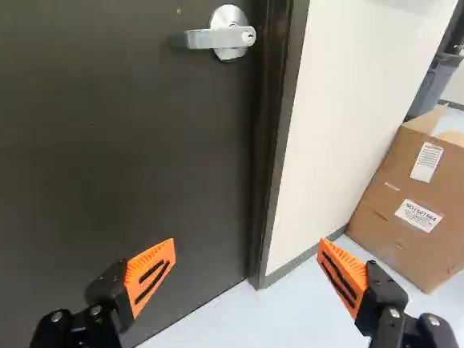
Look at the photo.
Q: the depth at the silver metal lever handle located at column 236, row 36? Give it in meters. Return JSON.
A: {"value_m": 0.310}
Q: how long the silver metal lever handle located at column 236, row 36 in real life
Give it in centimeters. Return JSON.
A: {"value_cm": 14.2}
